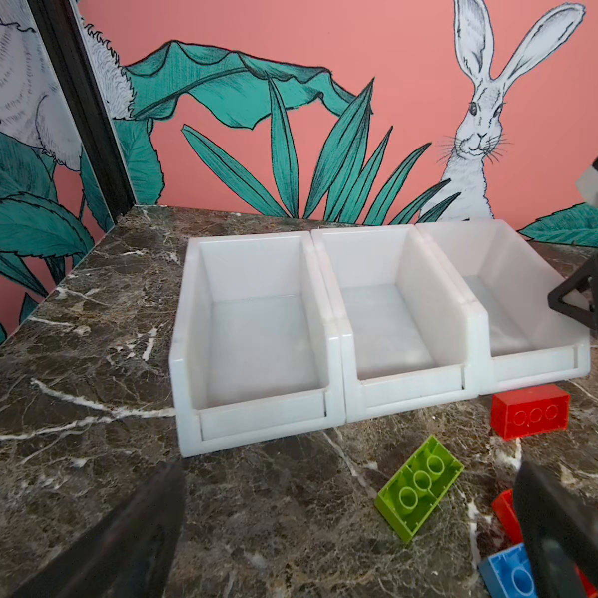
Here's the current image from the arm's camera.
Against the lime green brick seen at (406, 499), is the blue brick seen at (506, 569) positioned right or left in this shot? right
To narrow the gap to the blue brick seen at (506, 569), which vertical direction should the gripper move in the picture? down
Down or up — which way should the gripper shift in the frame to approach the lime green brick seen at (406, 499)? down
